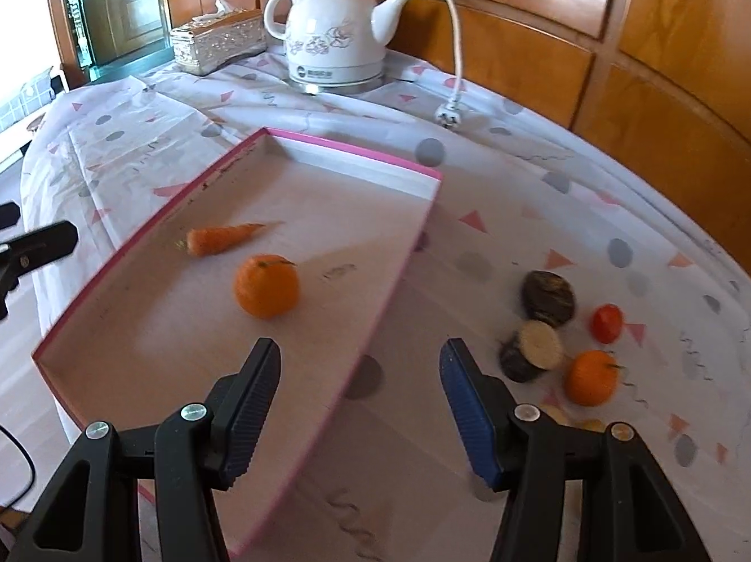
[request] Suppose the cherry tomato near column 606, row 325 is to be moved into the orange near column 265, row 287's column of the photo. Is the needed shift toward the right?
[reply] No
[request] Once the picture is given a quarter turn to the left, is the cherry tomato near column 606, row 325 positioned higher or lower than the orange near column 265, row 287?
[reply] Higher
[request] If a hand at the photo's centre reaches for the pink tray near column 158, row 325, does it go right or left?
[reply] Left
